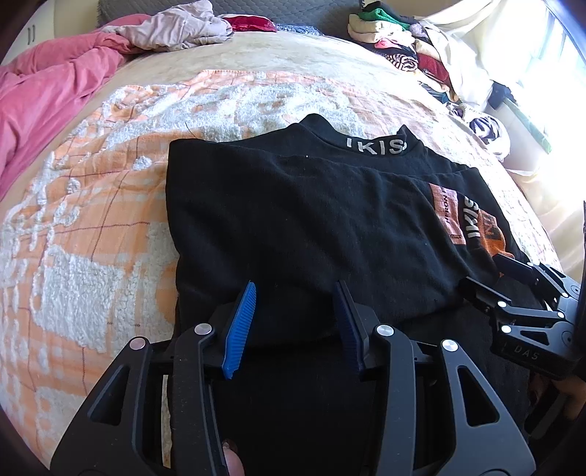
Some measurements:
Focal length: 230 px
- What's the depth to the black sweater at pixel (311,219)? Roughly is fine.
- Estimated at 14 centimeters.
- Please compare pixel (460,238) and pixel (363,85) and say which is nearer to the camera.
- pixel (460,238)
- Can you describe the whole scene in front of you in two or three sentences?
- A dark garment with orange patches on one sleeve is spread out on a bed with a patterned orange and white cover. Black gripper parts reach in from the bottom and the right, and some have blue tips. Behind it are a pink cloth on the left, a pile of folded clothes at the back right, and a bright window with pale curtains.
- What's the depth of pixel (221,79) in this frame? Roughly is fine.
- 32 centimeters or so.
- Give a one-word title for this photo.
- Laundry
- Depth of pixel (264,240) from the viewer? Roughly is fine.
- 13 centimeters or so.
